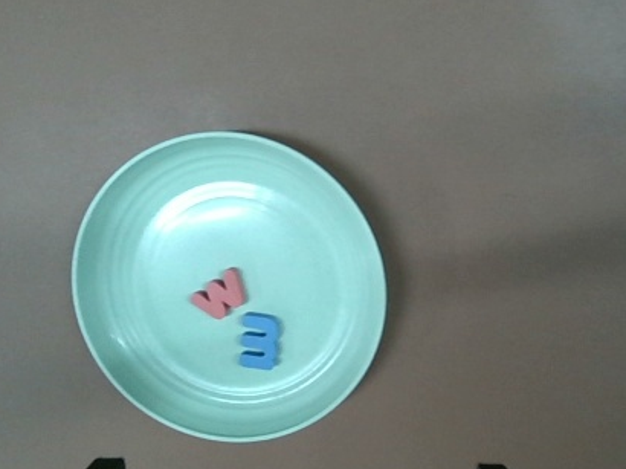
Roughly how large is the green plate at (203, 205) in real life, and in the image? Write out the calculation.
True span: about 19.8 cm
Edges: (116, 174), (341, 399)
Apparent span = sqrt((341 - 116)^2 + (399 - 174)^2) = 318 px
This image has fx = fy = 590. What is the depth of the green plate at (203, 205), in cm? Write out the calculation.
Distance = focal length * true span / apparent span = 590 * 19.8 / 318 = 36.7 cm
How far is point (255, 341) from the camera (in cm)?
39.0
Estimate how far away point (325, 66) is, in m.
0.361
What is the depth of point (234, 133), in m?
0.347
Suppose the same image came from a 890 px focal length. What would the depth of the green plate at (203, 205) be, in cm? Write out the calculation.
Distance = focal length * true span / apparent span = 890 * 19.8 / 318 = 55.4 cm
